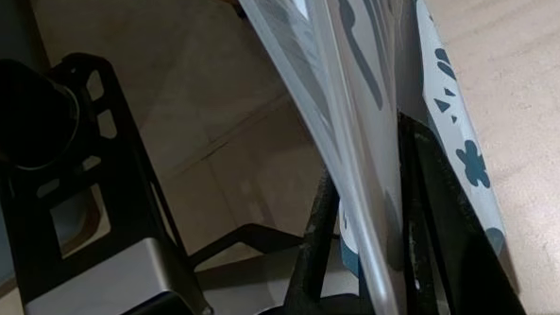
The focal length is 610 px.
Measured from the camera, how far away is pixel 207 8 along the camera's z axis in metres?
1.412

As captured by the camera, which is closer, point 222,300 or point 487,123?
point 487,123

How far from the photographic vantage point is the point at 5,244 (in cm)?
125.2

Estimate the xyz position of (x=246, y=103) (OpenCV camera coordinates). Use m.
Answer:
(-0.068, -0.115, 1.283)

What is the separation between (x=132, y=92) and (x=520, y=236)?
1.298 m

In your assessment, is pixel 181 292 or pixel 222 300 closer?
pixel 181 292

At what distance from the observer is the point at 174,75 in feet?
4.597

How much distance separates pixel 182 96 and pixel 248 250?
0.558 metres

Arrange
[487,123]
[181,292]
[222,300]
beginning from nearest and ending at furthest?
[487,123]
[181,292]
[222,300]

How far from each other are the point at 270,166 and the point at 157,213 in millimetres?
660

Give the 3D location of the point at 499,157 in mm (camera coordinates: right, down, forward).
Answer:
(95, 0, 255)

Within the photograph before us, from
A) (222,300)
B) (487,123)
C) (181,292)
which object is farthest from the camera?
(222,300)

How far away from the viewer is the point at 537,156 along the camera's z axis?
0.813 ft

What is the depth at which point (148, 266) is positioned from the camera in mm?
530

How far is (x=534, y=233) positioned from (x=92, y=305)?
0.411 metres

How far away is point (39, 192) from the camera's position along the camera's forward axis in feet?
2.009

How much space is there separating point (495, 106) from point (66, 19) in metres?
1.561

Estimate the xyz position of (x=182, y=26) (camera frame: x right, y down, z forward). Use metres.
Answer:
(-0.225, -0.308, 1.433)

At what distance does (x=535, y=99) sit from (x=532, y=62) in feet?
0.058

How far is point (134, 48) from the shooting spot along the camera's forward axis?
4.882 feet

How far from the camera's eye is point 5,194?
2.048ft

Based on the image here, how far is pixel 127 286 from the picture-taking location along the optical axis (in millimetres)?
532
